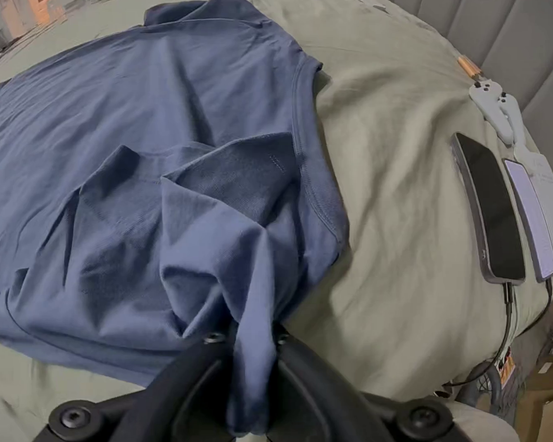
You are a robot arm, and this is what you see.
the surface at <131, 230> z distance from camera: 4.8 in
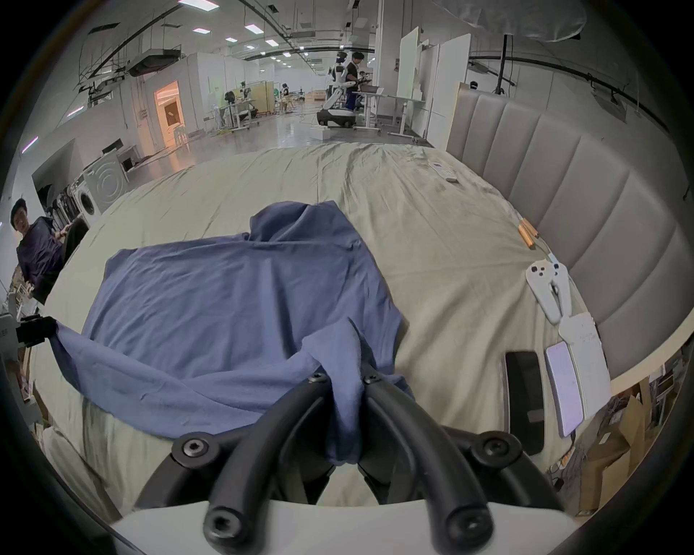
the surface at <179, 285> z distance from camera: 11.1 in
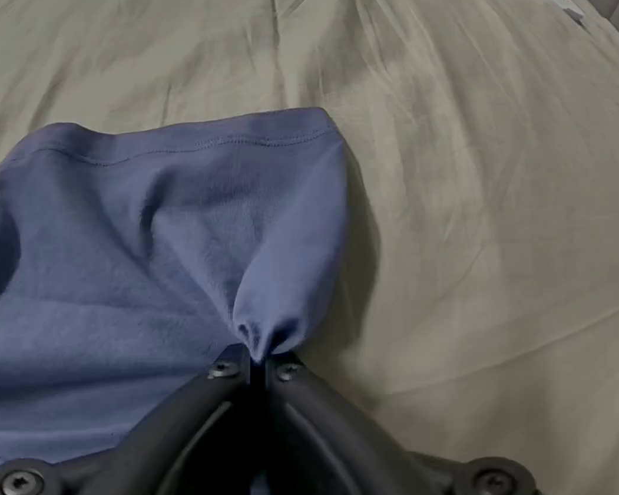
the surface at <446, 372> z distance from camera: 4.9 in
